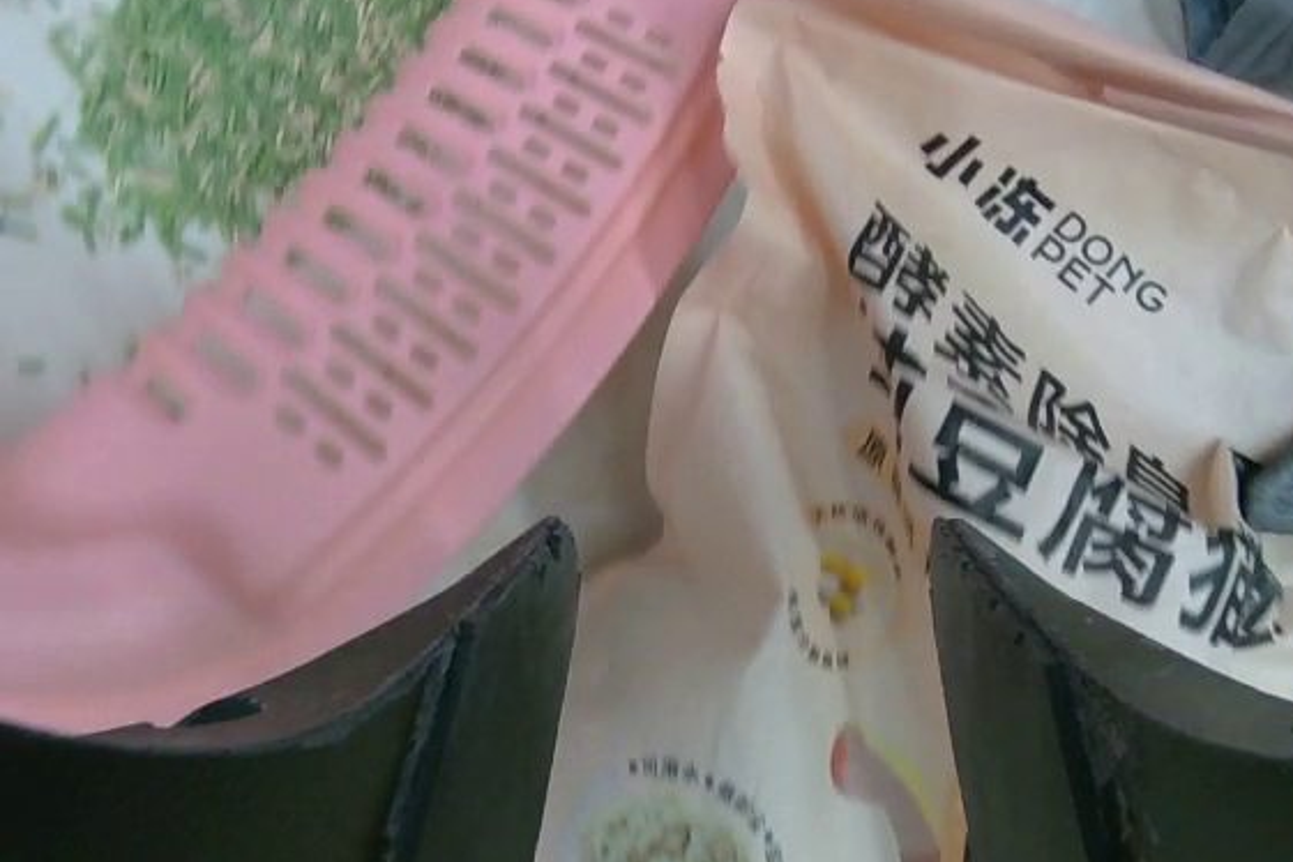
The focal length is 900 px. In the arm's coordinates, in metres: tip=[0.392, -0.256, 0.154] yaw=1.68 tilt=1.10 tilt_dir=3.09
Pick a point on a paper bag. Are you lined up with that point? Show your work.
Paper bag: at (1010, 305)
Where the gripper would land if it went straight down: (676, 565)
Offset right in the image ≈ 0.061 m
Offset up in the image ≈ 0.053 m
Image right, in the arm's axes = (cos(yaw), sin(yaw)) = (cos(1.68), sin(1.68)) = (-0.109, 0.994)
Image up, in the arm's axes = (-sin(yaw), cos(yaw)) = (-0.994, -0.109)
Move = offset right × image right + offset up × image up = 0.061 × (-0.109, 0.994) + 0.053 × (-0.994, -0.109) = (-0.059, 0.055) m
Goal = tip + move = (0.392, -0.256) + (-0.059, 0.055) = (0.333, -0.201) m
Distance to move = √((-0.059)² + 0.055²) = 0.081 m
Lined up (within 0.02 m)? 0.081 ≥ 0.02, so no
